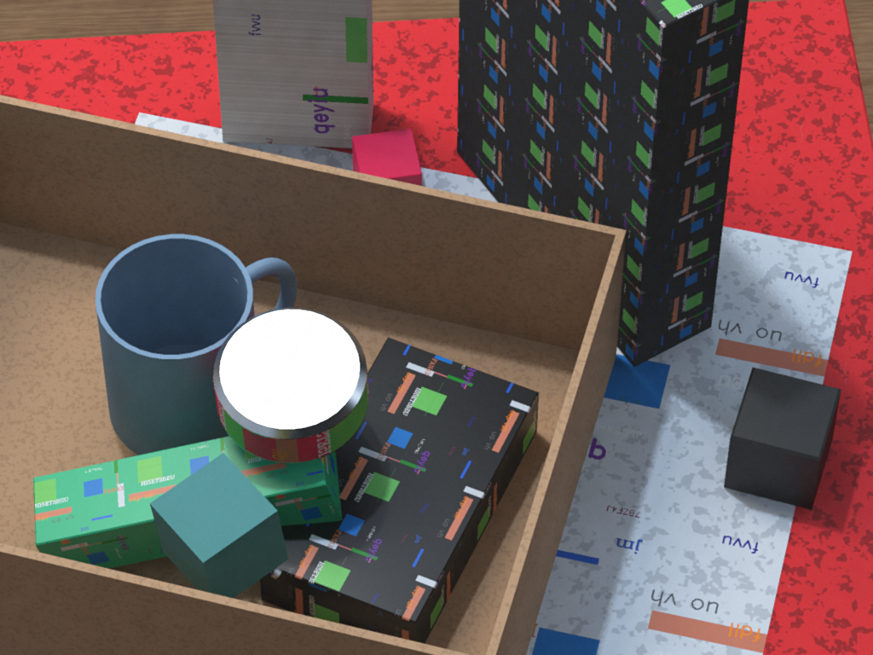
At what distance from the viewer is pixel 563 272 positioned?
77.66 inches

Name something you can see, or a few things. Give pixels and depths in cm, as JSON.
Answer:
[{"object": "block", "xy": [219, 529], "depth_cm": 181.4}]

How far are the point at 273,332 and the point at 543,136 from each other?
0.216 m

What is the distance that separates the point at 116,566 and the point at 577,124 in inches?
14.25

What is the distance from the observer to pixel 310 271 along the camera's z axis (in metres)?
2.038

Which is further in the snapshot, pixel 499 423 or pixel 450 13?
pixel 450 13

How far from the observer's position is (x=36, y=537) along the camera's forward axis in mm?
1898

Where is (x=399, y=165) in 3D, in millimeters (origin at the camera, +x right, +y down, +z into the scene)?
(-23, -98, 2069)

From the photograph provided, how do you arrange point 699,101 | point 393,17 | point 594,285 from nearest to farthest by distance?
point 699,101, point 594,285, point 393,17

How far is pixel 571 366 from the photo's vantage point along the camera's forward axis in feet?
6.633

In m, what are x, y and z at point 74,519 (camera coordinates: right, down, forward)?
(-0.202, 0.107, 1.899)

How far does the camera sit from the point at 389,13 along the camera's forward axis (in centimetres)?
310.6

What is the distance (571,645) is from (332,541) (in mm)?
146

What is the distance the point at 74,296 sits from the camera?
205.1cm

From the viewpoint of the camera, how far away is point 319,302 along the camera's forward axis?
204.9cm

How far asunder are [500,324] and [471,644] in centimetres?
21.8

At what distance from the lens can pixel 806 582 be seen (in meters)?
1.936

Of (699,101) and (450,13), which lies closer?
(699,101)
